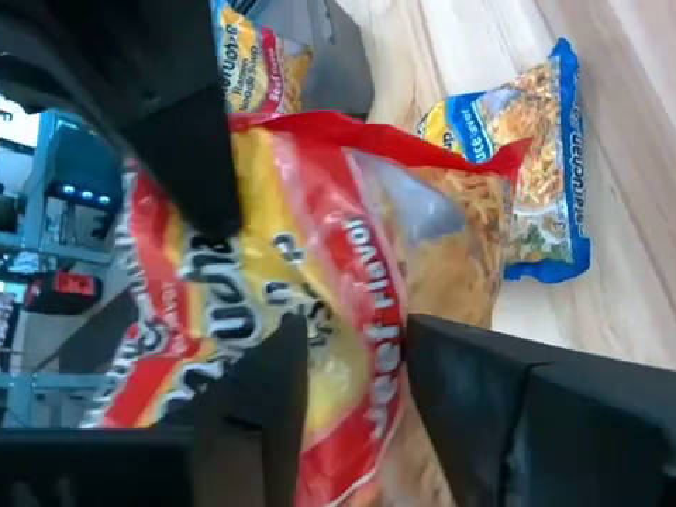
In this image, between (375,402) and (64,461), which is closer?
(64,461)

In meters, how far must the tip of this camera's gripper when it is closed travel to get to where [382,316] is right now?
0.009

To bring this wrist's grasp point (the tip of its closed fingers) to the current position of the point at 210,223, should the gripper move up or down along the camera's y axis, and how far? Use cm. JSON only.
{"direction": "up", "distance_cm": 2.8}

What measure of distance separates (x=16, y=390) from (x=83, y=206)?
1.222 meters

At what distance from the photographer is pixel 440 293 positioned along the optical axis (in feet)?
0.413

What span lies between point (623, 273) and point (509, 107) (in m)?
0.118

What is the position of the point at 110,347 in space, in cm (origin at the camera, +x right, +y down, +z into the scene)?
(-129.6, 53.3, 250.6)

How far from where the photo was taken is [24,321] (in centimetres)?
380.4

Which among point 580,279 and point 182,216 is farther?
point 580,279

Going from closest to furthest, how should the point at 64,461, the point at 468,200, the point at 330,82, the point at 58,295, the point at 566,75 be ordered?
the point at 64,461 < the point at 468,200 < the point at 566,75 < the point at 330,82 < the point at 58,295

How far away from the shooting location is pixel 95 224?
113.77 inches

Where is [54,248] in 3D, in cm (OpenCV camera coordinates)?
(-168.2, -2.9, 258.8)

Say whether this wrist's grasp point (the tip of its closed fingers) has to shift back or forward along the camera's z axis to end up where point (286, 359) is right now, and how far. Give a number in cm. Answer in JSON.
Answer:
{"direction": "back", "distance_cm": 2.8}

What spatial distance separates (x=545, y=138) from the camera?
0.874ft

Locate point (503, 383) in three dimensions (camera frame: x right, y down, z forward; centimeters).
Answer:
(2.3, 1.8, 6.5)

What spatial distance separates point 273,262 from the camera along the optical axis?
12.0 cm

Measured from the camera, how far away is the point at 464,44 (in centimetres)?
36.2

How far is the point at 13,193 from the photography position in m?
2.475

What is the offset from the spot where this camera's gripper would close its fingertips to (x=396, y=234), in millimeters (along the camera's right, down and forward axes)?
(12, -25, 11)

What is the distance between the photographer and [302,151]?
125mm

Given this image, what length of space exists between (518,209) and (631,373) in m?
0.220

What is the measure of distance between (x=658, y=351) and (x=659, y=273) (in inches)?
1.53

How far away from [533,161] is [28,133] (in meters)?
3.139

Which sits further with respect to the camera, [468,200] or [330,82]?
[330,82]

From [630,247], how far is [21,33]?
0.278 meters

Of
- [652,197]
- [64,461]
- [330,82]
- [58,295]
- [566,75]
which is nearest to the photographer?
[64,461]

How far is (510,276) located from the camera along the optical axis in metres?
0.271
